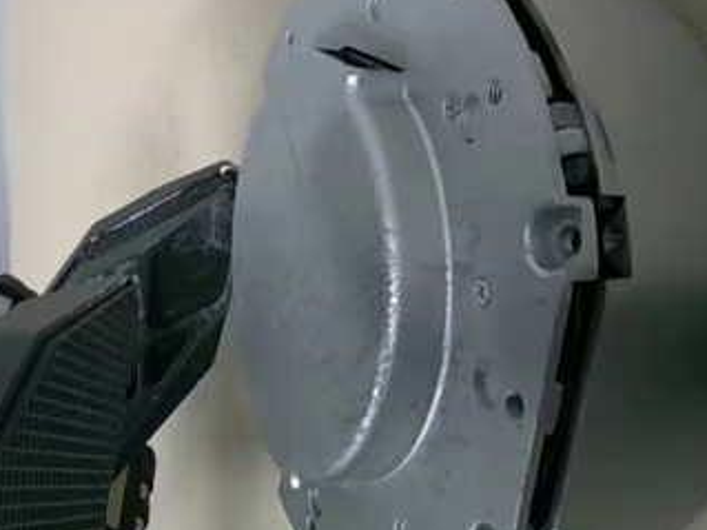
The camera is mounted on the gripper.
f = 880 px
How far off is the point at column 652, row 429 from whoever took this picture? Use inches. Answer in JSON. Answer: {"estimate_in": 3.4}
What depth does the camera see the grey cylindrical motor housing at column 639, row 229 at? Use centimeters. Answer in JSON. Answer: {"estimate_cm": 7.9}
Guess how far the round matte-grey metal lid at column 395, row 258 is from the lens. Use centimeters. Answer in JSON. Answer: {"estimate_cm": 9.2}
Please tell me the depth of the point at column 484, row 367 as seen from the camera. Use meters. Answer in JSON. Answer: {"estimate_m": 0.087}
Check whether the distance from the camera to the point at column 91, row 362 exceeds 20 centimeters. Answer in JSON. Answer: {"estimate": false}
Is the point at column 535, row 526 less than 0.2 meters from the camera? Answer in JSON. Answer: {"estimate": true}
